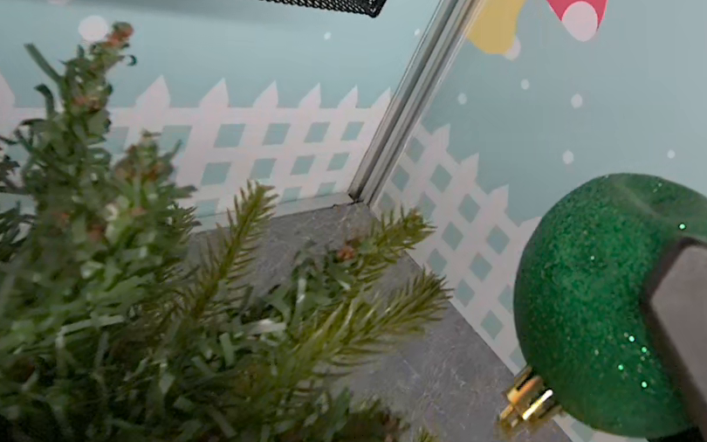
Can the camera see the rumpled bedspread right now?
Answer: No.
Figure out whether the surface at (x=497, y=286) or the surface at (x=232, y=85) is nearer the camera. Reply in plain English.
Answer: Out of the surface at (x=232, y=85) and the surface at (x=497, y=286), closest to the camera is the surface at (x=232, y=85).
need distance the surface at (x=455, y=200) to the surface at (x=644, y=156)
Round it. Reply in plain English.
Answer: The surface at (x=644, y=156) lies at a distance from the surface at (x=455, y=200) of about 11 inches.
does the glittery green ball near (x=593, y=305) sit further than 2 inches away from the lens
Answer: Yes.
